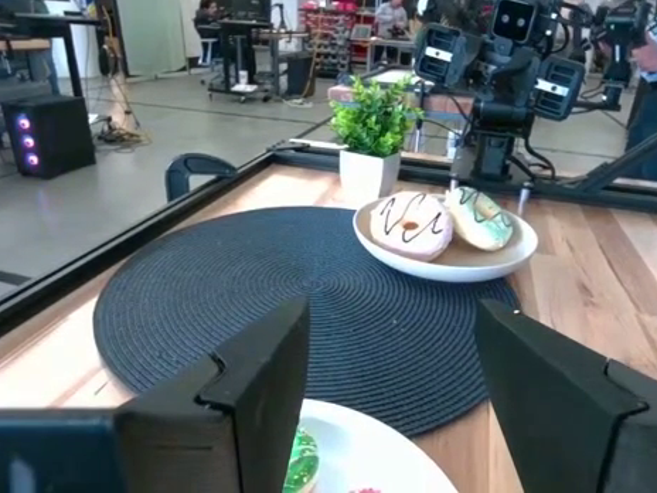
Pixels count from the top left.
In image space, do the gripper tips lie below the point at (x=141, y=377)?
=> No.
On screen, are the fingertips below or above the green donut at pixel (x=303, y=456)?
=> Above.
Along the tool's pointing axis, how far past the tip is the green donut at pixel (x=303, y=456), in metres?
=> 0.093 metres.
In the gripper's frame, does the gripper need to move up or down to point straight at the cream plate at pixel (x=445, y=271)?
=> Down.
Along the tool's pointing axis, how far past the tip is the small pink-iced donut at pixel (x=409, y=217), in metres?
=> 0.372 metres.
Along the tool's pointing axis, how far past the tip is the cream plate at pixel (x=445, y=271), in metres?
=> 0.291 metres.
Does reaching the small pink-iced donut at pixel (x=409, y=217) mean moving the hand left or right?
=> Right.
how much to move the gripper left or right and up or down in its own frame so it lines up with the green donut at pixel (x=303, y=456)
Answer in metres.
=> 0.041 metres to the left, then 0.135 metres down.
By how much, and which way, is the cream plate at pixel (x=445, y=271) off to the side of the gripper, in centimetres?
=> 6.5 centimetres to the right.
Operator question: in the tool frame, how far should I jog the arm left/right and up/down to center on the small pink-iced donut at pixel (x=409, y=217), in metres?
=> 0.039 metres to the right, then 0.086 metres down.
